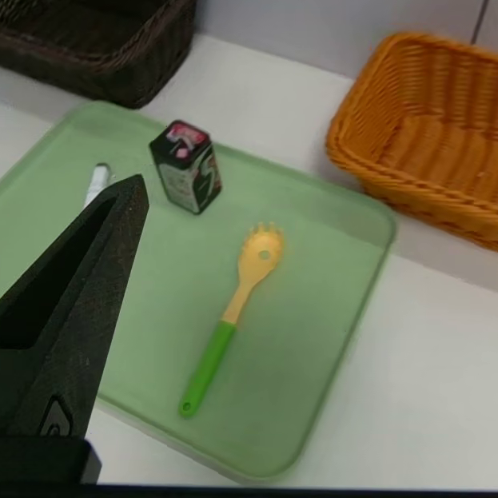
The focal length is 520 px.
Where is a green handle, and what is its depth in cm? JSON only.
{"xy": [215, 351], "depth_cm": 40.6}
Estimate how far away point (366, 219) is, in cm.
48.5
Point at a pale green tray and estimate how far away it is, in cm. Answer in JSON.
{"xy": [247, 432], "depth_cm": 38.2}
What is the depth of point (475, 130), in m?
0.546
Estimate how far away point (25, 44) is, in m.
0.490
